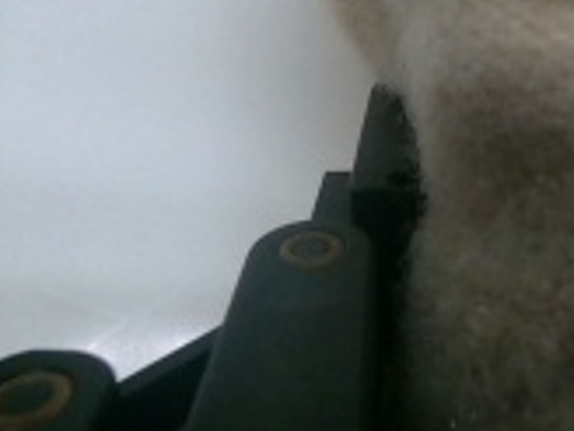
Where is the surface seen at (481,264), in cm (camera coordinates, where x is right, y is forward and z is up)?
(1.7, 6.7, -0.5)

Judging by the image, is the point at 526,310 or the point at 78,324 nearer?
the point at 526,310

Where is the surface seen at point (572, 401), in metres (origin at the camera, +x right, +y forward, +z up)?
(0.024, 0.062, -0.016)

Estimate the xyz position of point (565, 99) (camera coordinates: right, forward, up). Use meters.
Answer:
(0.023, 0.059, 0.009)

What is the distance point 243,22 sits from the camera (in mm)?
138

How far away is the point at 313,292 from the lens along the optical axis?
0.248 ft

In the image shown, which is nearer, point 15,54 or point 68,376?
point 68,376

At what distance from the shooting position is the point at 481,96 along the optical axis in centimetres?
6.4

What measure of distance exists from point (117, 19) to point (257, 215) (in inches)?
1.64

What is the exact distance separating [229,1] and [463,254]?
0.276 ft

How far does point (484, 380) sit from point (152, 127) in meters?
0.090

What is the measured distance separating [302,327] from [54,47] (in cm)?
8.8

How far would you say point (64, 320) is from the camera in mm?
147

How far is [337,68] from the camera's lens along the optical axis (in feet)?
0.456

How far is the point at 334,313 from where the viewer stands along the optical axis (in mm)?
72

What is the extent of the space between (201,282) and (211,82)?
36 mm

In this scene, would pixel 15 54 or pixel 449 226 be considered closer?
pixel 449 226

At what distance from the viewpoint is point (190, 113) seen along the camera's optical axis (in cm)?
14.0

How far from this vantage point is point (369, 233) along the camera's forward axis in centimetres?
8.8

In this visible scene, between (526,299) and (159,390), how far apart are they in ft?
0.116

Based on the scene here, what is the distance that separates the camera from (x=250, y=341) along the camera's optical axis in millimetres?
70
